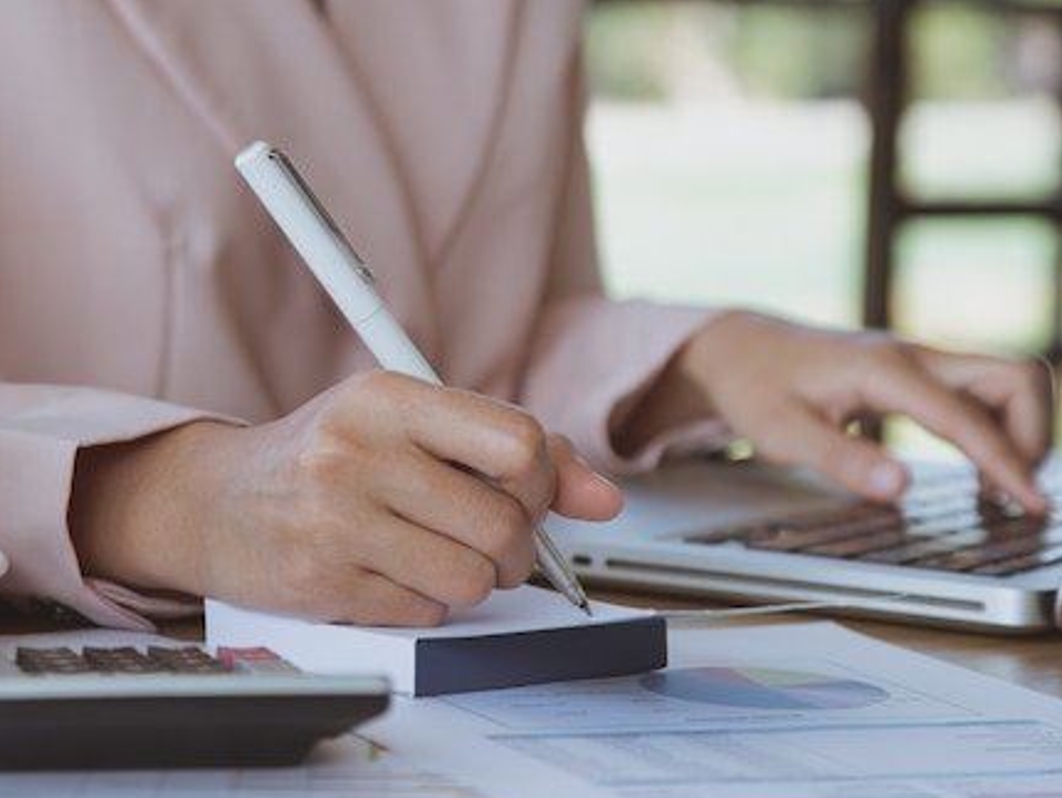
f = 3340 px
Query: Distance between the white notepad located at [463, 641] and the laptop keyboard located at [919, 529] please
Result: It's about 251 mm.
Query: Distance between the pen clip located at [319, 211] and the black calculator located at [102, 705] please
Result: It's about 199 mm.
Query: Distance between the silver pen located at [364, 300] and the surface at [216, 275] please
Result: It's about 278 mm.
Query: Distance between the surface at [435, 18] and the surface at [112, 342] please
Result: It's about 190 mm.
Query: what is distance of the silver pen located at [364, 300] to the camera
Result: The camera is 866 mm from the silver pen located at [364, 300].
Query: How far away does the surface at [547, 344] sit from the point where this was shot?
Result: Close to 1277 mm.
